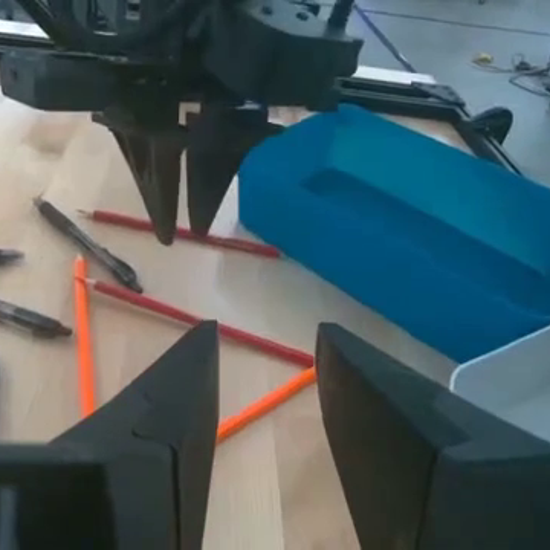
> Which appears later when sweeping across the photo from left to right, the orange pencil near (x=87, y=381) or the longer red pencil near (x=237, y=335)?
The longer red pencil.
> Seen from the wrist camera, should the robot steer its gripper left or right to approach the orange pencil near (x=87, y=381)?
Left.
